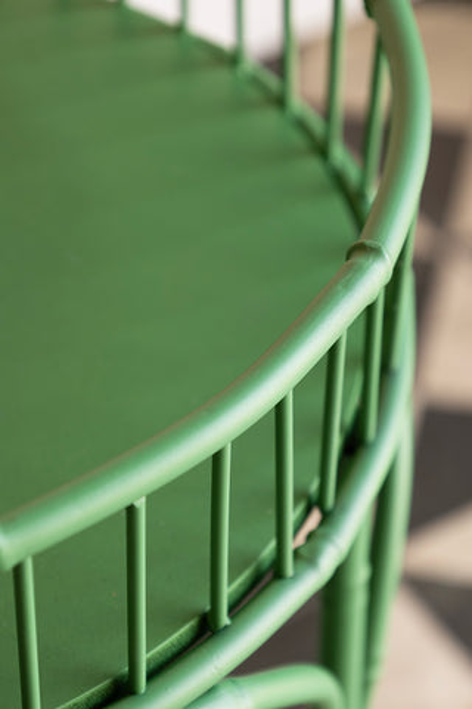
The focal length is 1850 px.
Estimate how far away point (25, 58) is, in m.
1.311
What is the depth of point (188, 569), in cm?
100.4
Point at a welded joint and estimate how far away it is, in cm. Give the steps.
Pixel: (373, 254)
Edges: (354, 242), (393, 269)
Size in the image = sqrt((393 - 354)^2 + (269 - 242)^2) = 47 px
Physical size ≈ 2.3 cm
Depth = focal length * physical size / size in the image = 1850 * 2.3 / 47 = 90.5 cm
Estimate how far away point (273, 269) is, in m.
1.163
